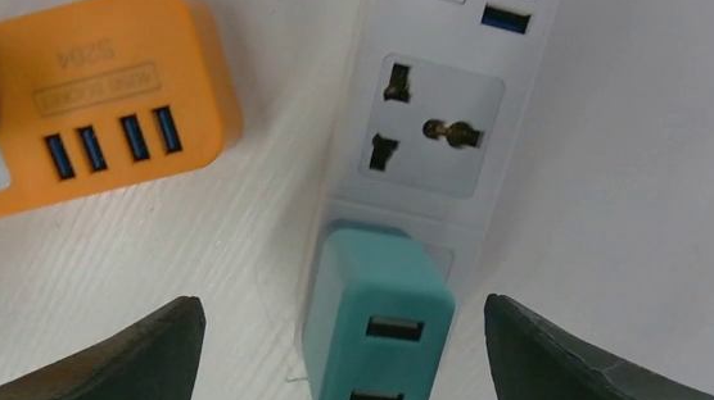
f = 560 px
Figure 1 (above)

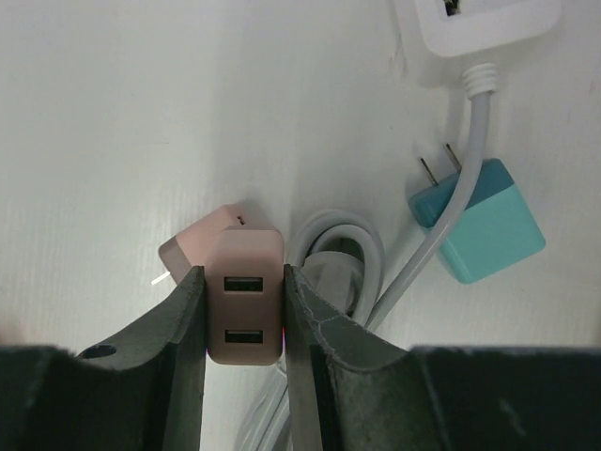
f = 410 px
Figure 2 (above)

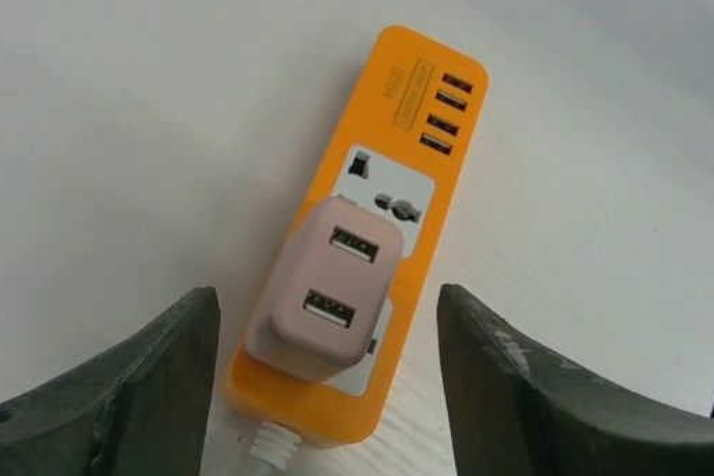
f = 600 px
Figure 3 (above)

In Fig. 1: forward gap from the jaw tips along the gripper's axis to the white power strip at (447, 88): 45 mm
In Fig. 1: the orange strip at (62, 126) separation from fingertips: 89 mm
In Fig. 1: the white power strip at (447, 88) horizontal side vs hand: Right
